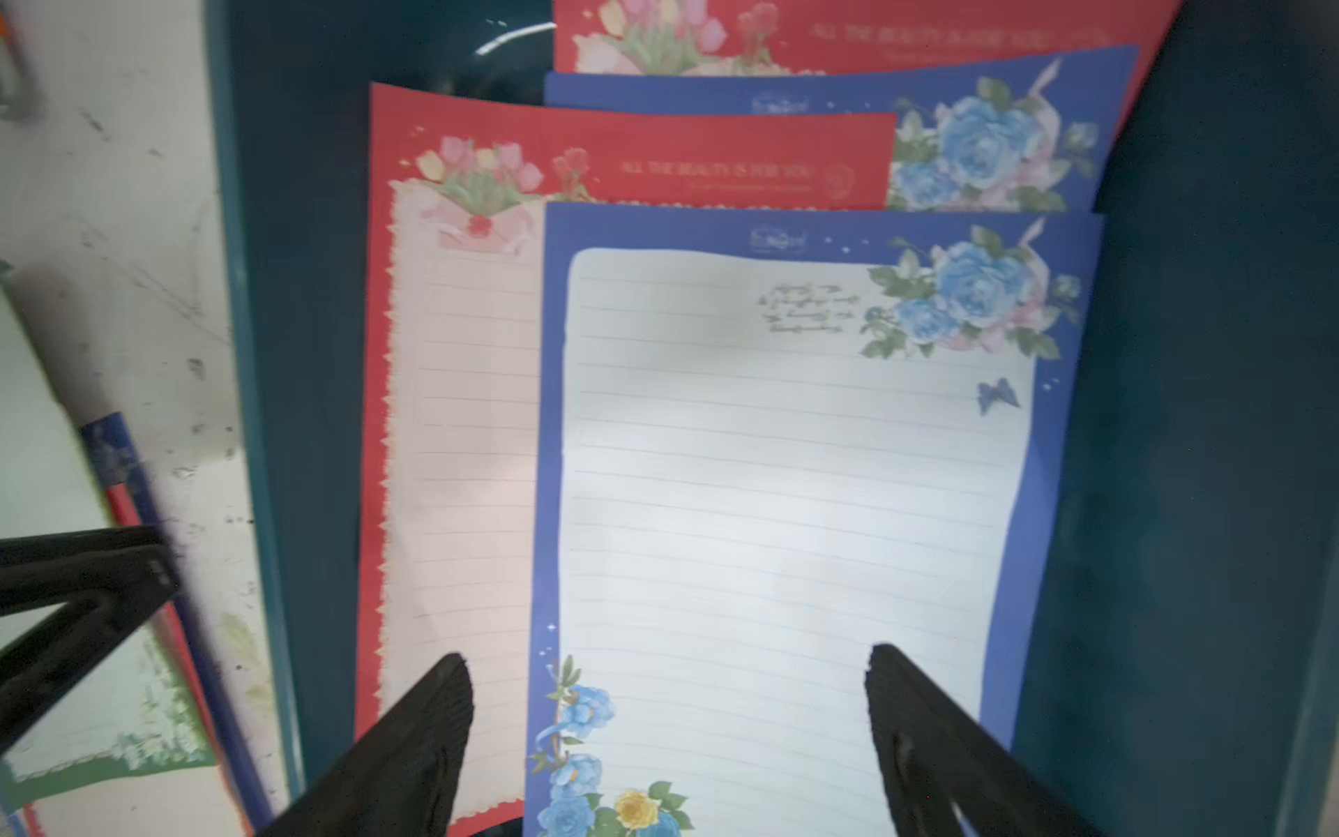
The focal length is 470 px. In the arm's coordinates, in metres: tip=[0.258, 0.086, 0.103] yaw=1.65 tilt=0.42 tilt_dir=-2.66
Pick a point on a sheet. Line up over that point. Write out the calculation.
Sheet: pixel (806, 381)
Where the gripper would land: (702, 544)
Error right in the picture ≈ 0.033 m
Error up in the picture ≈ 0.055 m
Picture right, in the arm's axes = (cos(yaw), sin(yaw)) = (cos(1.65), sin(1.65)) = (-0.079, 0.997)
Picture up, in the arm's axes = (-sin(yaw), cos(yaw)) = (-0.997, -0.079)
Move = error right × picture right + error up × picture up = 0.033 × (-0.079, 0.997) + 0.055 × (-0.997, -0.079) = (-0.057, 0.029) m
New position = tip + move = (0.258, 0.086) + (-0.057, 0.029) = (0.201, 0.115) m
Distance to move = √((-0.057)² + 0.029²) = 0.064 m
Already lined up (within 0.02 m)? 0.064 ≥ 0.02, so no
